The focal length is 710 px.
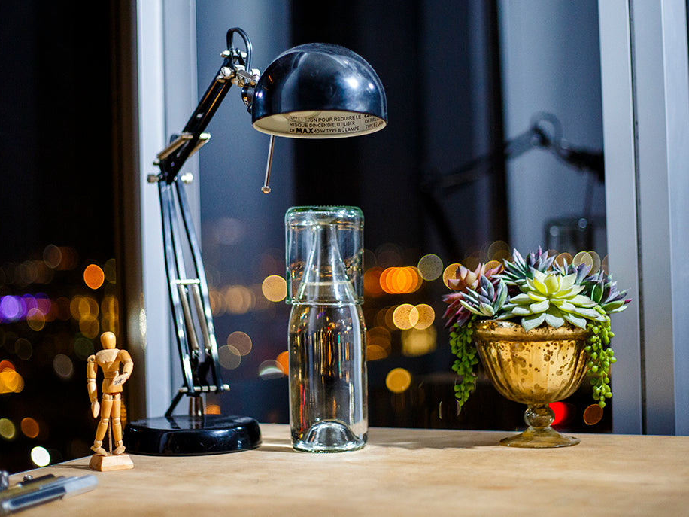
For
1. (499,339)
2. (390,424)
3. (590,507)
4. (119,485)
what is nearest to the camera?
(590,507)

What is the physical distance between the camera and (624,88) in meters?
1.25

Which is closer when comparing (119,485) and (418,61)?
(119,485)

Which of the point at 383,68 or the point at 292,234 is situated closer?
the point at 292,234

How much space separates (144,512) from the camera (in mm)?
781

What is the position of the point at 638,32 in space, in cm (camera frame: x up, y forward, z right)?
(40, 124, 52)

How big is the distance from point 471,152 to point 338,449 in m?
0.64

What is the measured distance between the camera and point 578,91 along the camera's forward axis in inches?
51.6

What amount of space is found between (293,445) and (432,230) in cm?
52

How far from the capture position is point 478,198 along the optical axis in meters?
1.38

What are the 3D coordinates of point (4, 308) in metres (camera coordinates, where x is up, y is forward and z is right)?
(-0.09, 1.29, -0.62)

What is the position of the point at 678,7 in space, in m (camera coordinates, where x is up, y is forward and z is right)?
(0.44, 1.24, 0.59)

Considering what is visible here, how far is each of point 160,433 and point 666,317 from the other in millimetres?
860

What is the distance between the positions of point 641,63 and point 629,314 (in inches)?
17.4

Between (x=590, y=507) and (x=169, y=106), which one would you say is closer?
(x=590, y=507)

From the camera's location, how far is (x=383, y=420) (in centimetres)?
142

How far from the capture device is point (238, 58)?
3.81 ft

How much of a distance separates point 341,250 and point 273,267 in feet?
1.27

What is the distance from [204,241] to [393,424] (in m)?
0.59

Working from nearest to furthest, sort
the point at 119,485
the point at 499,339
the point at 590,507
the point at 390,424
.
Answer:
1. the point at 590,507
2. the point at 119,485
3. the point at 499,339
4. the point at 390,424

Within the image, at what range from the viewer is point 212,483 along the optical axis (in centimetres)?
91

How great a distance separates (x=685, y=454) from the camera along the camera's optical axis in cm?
99

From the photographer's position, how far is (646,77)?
1.23m
